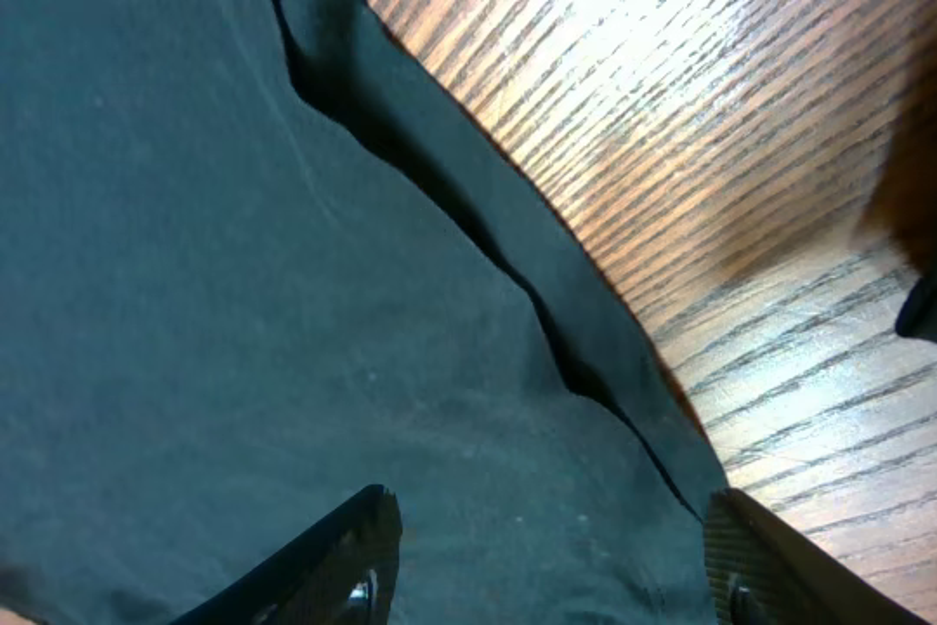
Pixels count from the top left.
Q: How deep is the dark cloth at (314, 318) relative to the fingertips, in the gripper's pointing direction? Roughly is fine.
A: Close to 0.08 m.
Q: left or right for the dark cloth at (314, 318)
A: Looks like left.
